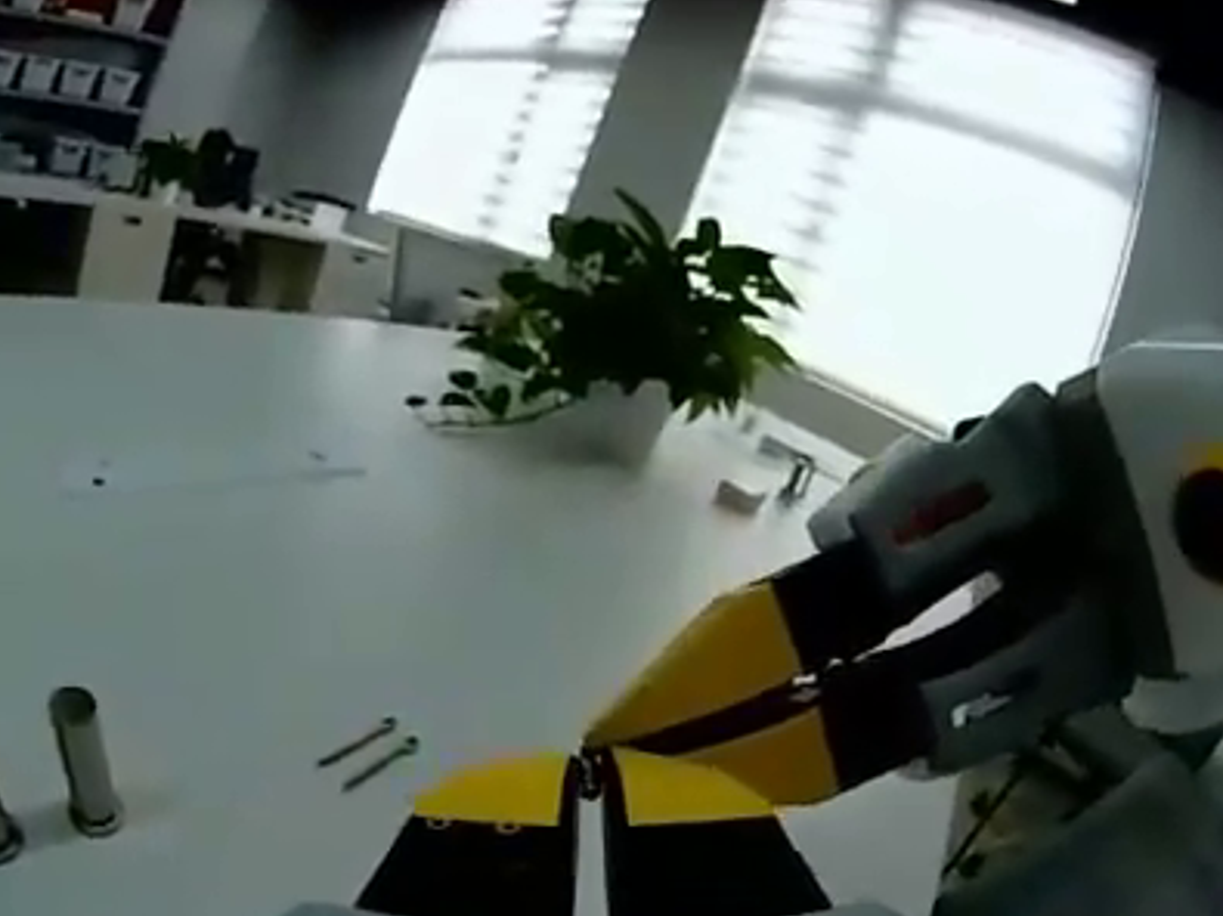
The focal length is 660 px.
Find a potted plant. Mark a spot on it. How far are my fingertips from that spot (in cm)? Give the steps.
Where the fingertips would meet: at (597, 774), depth ≈ 11.6 cm
Potted plant: at (639, 329), depth ≈ 86.5 cm
Forward = object depth − fingertip depth = 86.5 − 11.6 = 74.9 cm
Right of the fingertips ≈ 7.7 cm
Down from the fingertips ≈ -24.3 cm
Straight-line distance = √(forward² + right² + down²) = √(74.9² + 7.7² + (-24.3)²) = 79.1 cm
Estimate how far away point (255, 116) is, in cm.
442.6
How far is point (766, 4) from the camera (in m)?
2.362
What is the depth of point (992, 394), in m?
2.048
